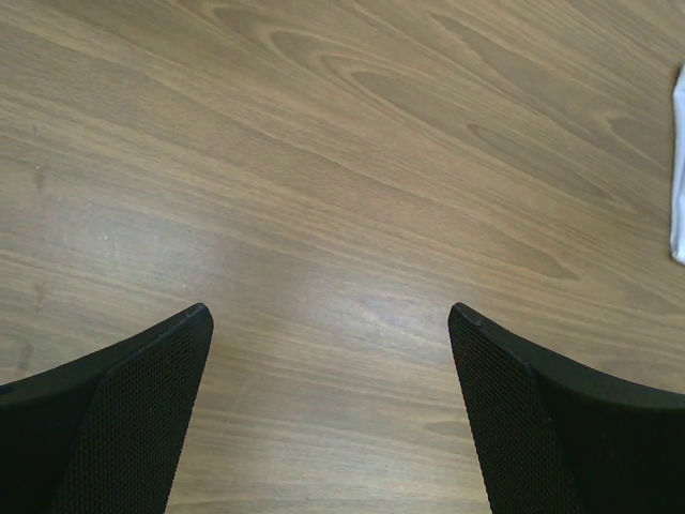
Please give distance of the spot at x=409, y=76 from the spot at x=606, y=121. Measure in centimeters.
Around 19.9 centimeters.
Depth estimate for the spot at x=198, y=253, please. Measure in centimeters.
23.2 centimeters from the camera.
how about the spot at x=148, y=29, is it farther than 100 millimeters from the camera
yes
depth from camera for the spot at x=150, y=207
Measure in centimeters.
The depth is 22.6 centimeters.
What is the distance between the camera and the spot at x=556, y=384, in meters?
0.078 meters.
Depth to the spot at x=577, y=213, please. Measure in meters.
Estimated at 0.341 meters.
